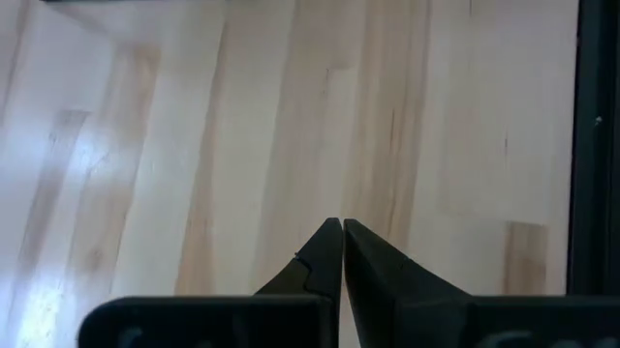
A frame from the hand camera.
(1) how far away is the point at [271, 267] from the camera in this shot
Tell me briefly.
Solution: That's 16.6cm.
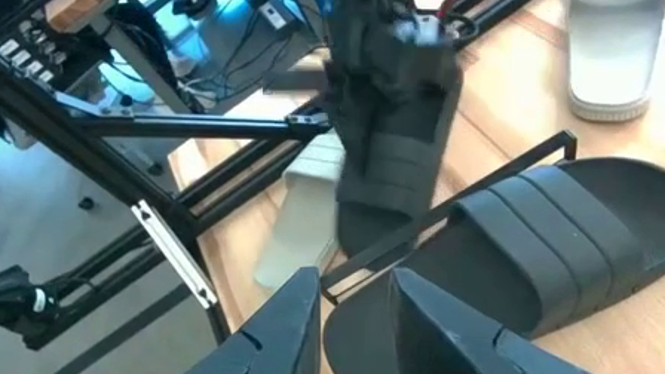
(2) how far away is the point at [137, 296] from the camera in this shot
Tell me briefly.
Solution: That's 176.4cm.
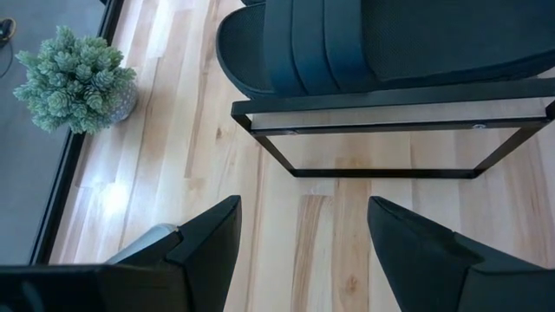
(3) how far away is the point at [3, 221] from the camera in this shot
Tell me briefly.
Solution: That's 155.3cm.
